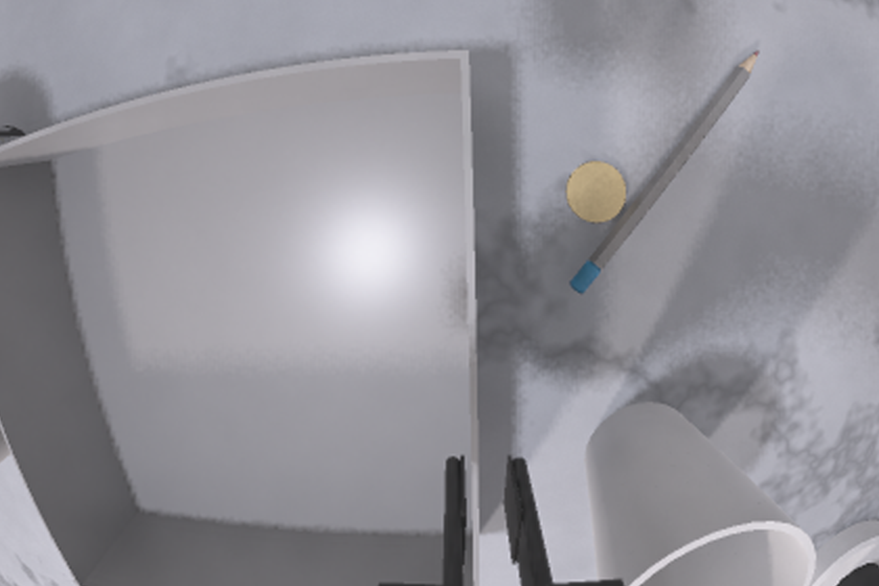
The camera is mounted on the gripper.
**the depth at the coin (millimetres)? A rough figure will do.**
184 mm.

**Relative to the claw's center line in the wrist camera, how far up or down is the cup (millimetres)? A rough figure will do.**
14 mm down.

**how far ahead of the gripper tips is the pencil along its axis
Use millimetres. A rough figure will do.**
74 mm.

